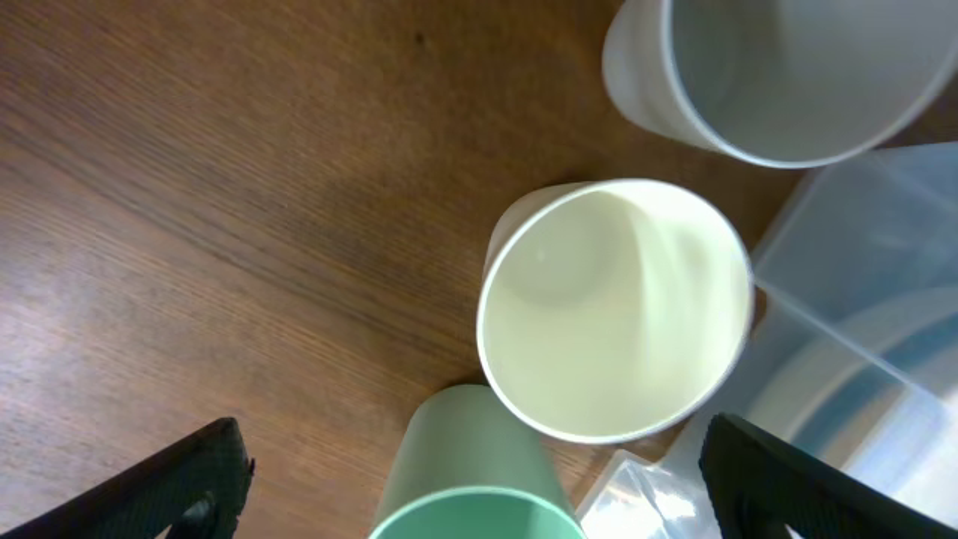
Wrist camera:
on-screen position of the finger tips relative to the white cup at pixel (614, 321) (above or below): below
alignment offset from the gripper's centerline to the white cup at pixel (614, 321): 5.5 centimetres to the right, 3.3 centimetres down
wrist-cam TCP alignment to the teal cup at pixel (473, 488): 0.1 centimetres to the left, 5.0 centimetres down
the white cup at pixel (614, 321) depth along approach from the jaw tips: 9.7 centimetres
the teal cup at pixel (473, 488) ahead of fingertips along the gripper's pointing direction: 3.0 centimetres
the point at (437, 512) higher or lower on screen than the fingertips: lower
